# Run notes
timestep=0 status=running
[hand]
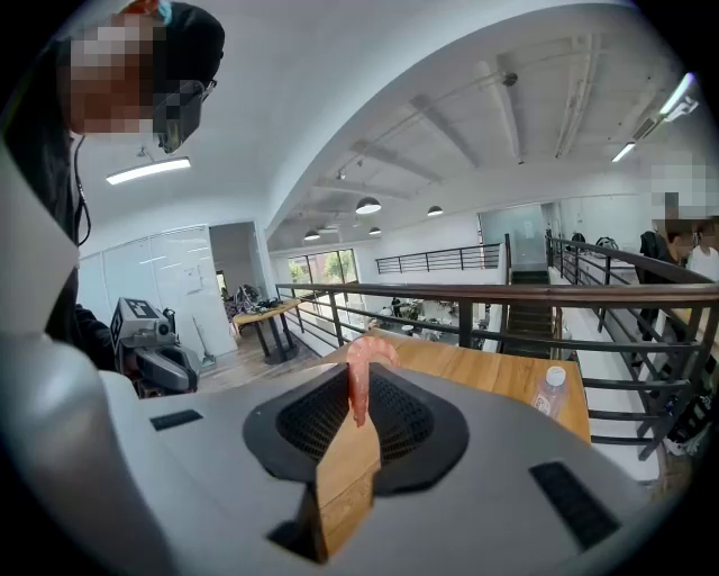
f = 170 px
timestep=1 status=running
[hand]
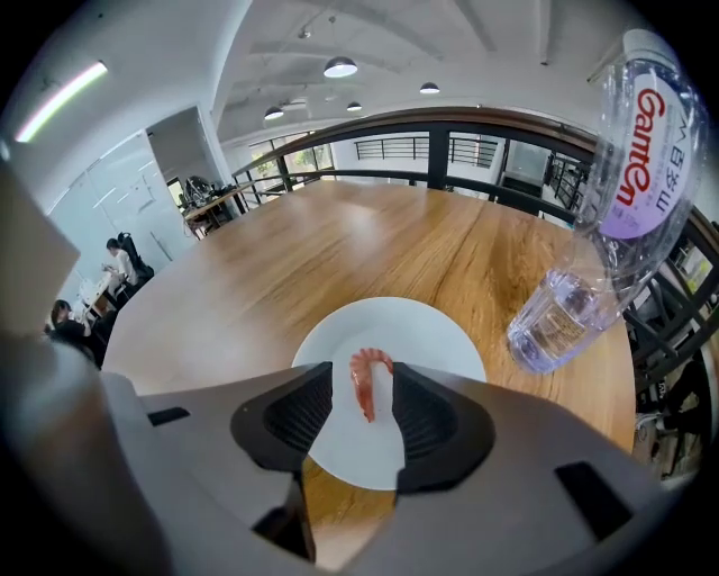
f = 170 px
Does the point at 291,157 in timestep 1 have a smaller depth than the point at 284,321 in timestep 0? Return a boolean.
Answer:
False
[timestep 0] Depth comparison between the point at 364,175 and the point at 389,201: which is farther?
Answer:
The point at 389,201.
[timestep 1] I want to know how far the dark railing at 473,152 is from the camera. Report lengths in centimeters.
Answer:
306 centimeters.
